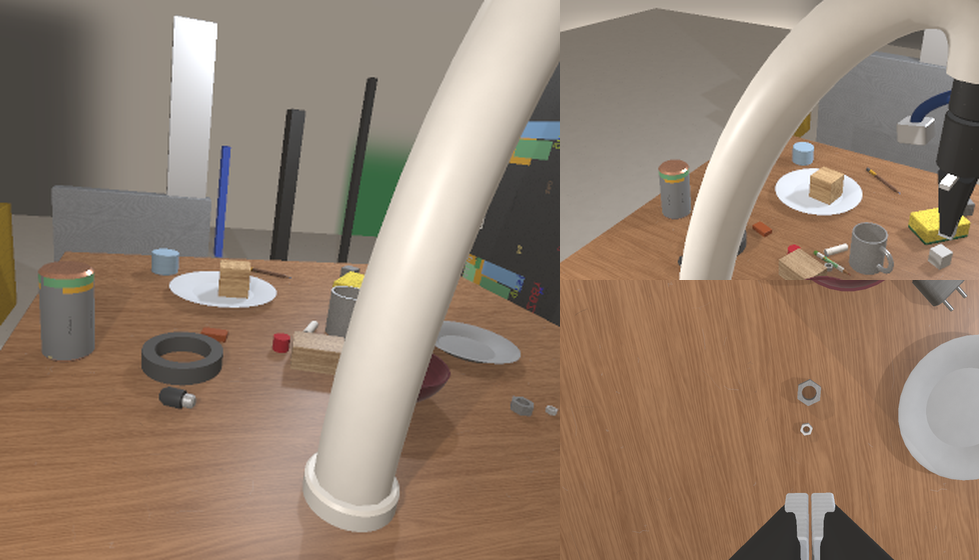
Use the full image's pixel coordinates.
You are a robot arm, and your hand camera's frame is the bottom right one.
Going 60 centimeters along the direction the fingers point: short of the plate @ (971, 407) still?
No.
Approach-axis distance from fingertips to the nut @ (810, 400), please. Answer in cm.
28.3 centimeters forward.
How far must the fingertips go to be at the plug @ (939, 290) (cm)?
32.7 centimeters from the fingertips.
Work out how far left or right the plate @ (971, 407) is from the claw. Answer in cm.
19.0 centimeters to the right or so.
